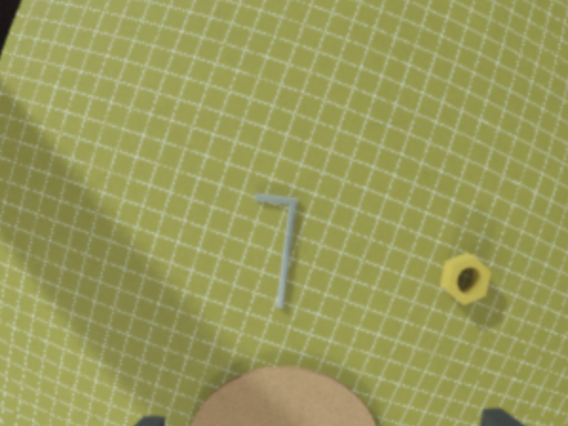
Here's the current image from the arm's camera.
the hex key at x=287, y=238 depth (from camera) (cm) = 20.3
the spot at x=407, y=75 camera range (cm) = 20.2
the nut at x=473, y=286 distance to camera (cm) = 20.4
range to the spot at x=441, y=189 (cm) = 20.6
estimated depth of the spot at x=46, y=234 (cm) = 20.4
